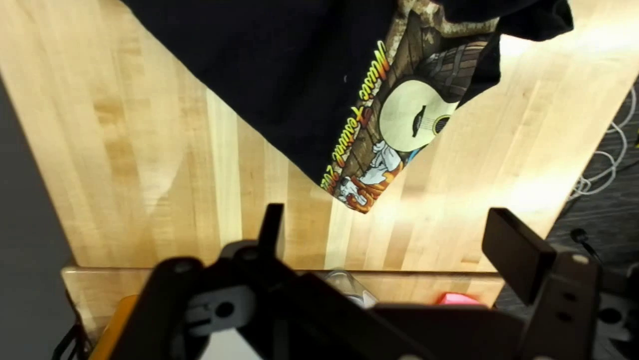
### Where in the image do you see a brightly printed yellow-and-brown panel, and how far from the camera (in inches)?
(399, 117), 11.0 in

